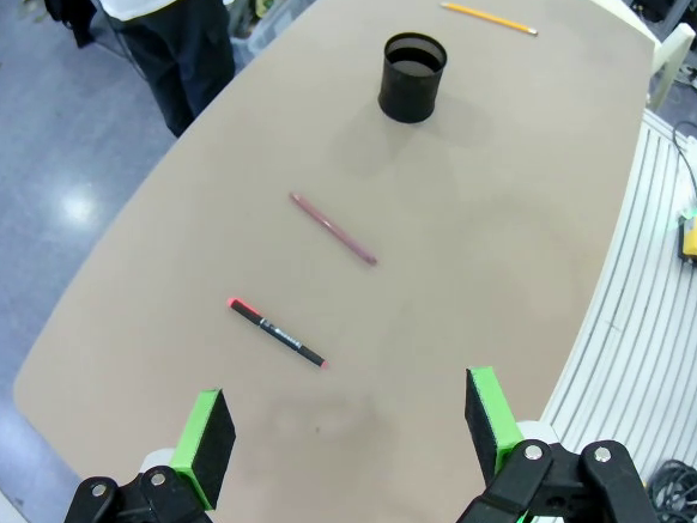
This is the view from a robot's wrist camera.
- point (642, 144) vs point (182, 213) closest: point (182, 213)
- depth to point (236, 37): 170.3 cm
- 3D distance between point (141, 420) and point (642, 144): 101.8 cm
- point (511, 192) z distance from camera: 55.8 cm
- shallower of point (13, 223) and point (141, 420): point (141, 420)
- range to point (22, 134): 175.5 cm
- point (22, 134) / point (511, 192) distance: 234.5 cm
